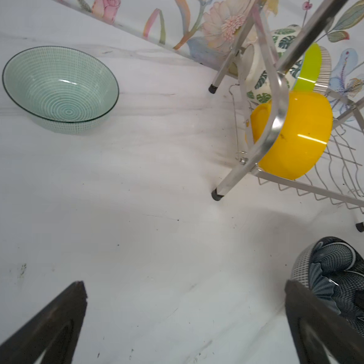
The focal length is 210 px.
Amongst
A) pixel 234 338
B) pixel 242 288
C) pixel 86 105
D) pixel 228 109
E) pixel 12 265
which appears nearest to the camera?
pixel 12 265

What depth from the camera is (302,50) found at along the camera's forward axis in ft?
0.64

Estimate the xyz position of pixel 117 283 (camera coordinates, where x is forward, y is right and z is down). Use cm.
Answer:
(21.7, -6.6, 9.7)

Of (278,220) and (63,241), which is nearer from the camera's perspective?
(63,241)

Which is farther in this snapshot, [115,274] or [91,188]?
[91,188]

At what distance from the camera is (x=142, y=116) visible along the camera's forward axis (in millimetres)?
329

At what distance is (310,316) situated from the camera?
0.255ft

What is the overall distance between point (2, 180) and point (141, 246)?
6.28 inches

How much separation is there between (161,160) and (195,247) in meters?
0.12

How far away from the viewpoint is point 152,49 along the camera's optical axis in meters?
0.42

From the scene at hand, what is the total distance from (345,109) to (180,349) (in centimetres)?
72.7

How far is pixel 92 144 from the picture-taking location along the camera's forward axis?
278mm

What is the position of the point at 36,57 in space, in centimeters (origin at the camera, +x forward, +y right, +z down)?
(24.5, -17.1, -13.8)

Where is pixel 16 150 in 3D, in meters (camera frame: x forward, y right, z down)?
(0.241, -0.189, -0.034)

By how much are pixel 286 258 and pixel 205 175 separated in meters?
0.16

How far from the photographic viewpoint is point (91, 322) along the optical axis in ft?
0.64

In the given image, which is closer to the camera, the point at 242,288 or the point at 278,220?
the point at 242,288

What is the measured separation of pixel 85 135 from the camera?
279 mm

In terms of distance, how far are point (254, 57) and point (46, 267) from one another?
13.76 inches

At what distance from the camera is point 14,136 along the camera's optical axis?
9.70 inches

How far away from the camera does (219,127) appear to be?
382mm

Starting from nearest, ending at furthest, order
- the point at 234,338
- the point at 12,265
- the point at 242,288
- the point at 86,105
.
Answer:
the point at 12,265 → the point at 234,338 → the point at 242,288 → the point at 86,105

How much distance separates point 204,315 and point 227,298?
0.03 meters
